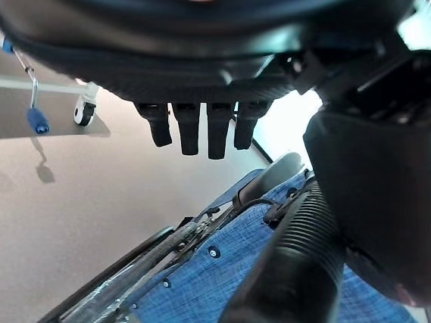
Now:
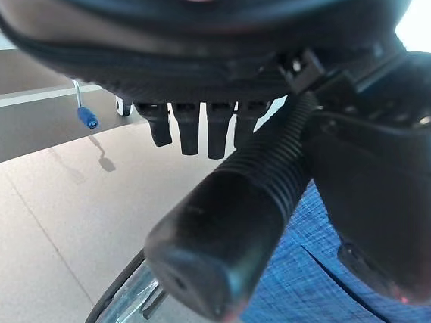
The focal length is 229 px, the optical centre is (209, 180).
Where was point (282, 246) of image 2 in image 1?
hidden
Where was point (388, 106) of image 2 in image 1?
on the gripper
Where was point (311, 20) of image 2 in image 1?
on the gripper
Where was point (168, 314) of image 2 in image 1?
out of view
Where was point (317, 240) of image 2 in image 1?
hidden
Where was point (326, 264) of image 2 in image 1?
out of view
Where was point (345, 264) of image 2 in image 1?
on the gripper
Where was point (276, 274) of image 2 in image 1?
out of view
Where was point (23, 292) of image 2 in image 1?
out of view
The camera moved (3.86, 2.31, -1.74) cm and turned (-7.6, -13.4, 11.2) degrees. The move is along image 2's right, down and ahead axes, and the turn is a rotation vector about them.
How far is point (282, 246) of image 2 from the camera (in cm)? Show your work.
Match in image 1: hidden, so can't triangulate
Estimated depth ≈ 29.5 cm
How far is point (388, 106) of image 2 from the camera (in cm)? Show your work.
Match in image 1: it moves with the camera, so can't triangulate
Estimated depth ≈ 4.3 cm
